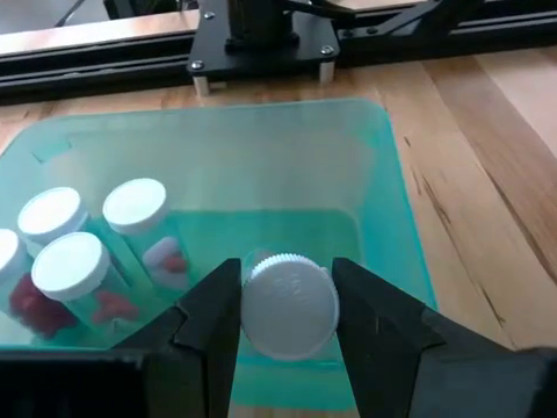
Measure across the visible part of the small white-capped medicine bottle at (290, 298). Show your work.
Actual span ~ 2.7 cm
Edge pixels: (290, 253), (290, 360)
Span in the image = 360 - 253 = 107 px
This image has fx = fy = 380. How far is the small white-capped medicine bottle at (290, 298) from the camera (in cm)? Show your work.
Depth = focal length * actual span / span in the image = 380 * 2.7 / 107 = 9.6 cm
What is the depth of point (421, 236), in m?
0.20
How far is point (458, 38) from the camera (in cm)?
31.1
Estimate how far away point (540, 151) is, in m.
0.23
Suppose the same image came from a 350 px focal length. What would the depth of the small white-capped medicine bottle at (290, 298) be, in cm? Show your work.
Depth = focal length * actual span / span in the image = 350 * 2.7 / 107 = 8.8 cm
